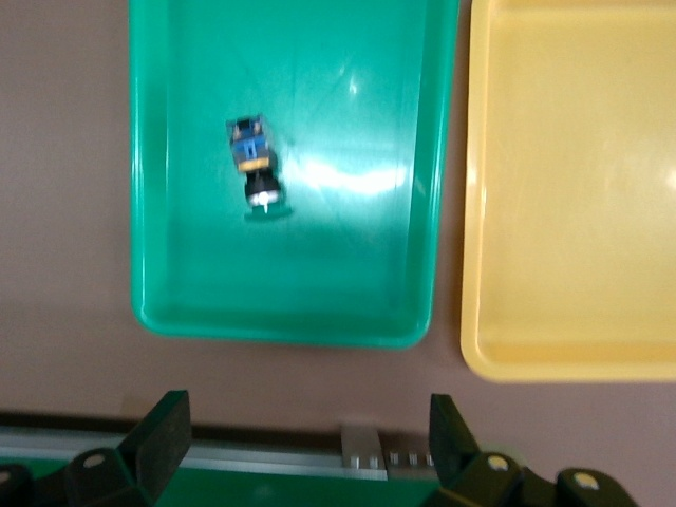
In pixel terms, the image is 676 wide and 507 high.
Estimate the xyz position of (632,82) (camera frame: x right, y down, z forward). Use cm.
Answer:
(24.5, -14.5, 34.0)

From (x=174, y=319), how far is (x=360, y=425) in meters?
0.193

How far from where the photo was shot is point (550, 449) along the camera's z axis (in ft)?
1.259

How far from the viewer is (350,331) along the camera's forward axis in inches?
13.78

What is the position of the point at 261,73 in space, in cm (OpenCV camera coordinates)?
(-6.6, -15.2, 34.1)

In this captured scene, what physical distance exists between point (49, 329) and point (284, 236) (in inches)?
9.16

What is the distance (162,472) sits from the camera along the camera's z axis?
12.6cm

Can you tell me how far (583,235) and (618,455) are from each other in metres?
0.216

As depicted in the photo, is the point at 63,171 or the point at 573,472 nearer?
the point at 573,472

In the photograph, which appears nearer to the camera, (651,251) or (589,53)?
(589,53)

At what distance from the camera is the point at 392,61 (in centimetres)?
33.8

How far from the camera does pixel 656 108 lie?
0.343 meters

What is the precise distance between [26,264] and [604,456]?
0.562 metres

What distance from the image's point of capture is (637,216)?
355 millimetres

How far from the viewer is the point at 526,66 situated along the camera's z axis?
33.8cm

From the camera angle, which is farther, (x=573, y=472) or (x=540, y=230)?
(x=540, y=230)

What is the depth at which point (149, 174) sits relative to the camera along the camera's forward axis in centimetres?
33.7

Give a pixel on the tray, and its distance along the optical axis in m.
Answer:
[349, 285], 0.363 m
